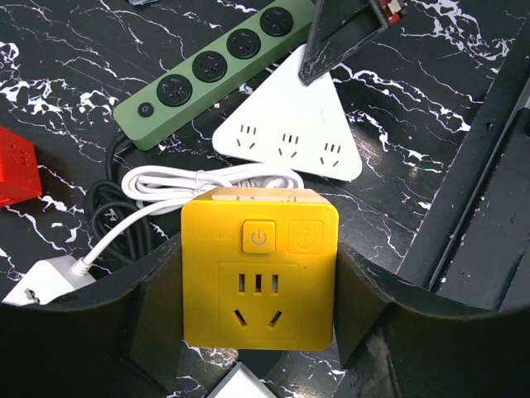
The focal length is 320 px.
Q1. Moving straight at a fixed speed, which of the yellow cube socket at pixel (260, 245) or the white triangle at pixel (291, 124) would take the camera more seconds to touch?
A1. the white triangle

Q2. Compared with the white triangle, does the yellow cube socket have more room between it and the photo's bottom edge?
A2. no

